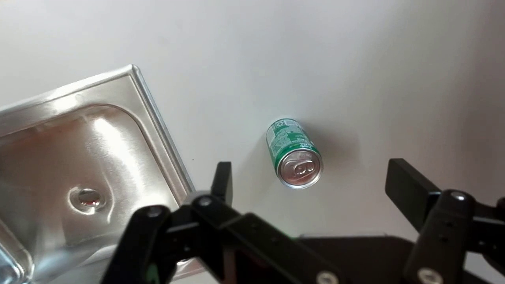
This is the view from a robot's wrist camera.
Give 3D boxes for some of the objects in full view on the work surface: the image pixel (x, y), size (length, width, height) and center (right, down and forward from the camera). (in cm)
green soda can: [298, 164], [5.9, 5.3, 10.1], [5.0, 0.8, 38.0] cm

